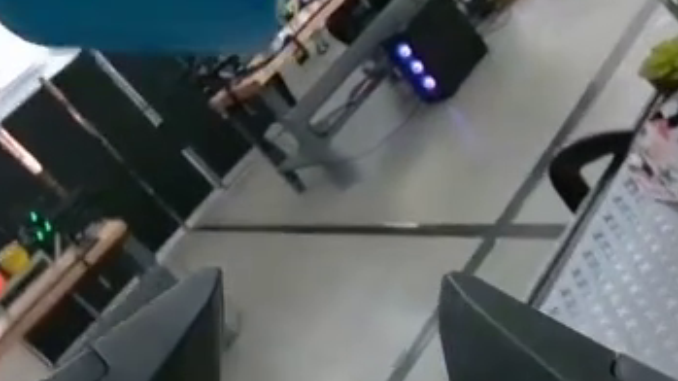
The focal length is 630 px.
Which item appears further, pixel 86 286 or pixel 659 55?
pixel 86 286

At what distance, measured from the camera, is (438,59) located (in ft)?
12.481

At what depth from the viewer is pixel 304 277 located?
3.211m

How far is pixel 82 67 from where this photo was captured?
13.787 feet

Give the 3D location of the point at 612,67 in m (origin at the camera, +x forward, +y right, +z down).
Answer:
(2.822, 1.176, -0.534)

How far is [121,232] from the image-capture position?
3202 millimetres

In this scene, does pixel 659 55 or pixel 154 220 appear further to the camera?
pixel 154 220

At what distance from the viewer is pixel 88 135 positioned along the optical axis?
13.733 ft

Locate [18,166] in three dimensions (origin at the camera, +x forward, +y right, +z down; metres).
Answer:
(3.850, -2.052, -0.156)

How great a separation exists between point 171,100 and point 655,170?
14.432 ft

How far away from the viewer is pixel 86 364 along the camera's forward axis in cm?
6.6

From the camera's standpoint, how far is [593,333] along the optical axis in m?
0.367

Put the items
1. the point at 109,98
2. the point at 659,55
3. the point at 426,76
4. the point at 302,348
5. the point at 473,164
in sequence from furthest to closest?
the point at 109,98 → the point at 426,76 → the point at 473,164 → the point at 302,348 → the point at 659,55

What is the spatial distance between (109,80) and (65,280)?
1730 mm

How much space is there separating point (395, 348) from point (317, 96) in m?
2.103

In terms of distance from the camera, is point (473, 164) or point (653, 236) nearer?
point (653, 236)

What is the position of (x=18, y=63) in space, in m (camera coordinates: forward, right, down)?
(3.980, -2.122, -0.843)

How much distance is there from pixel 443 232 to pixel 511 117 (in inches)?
30.39

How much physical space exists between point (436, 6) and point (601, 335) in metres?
3.657

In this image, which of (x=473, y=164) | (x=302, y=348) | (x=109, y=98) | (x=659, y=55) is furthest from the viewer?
(x=109, y=98)

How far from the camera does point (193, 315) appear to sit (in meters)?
0.083

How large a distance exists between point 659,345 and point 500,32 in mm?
3994

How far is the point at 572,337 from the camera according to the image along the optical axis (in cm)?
8.2
